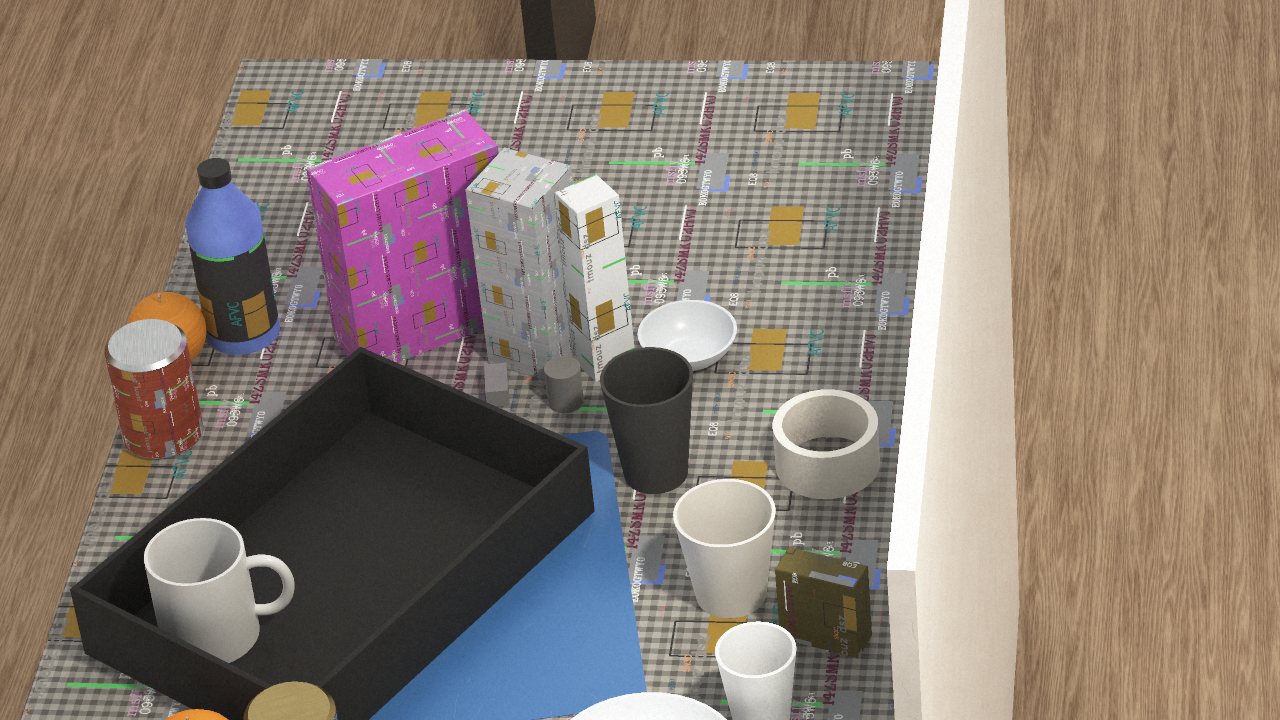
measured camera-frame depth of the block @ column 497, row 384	360 cm.
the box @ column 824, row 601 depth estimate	329 cm.
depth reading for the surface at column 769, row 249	376 cm.
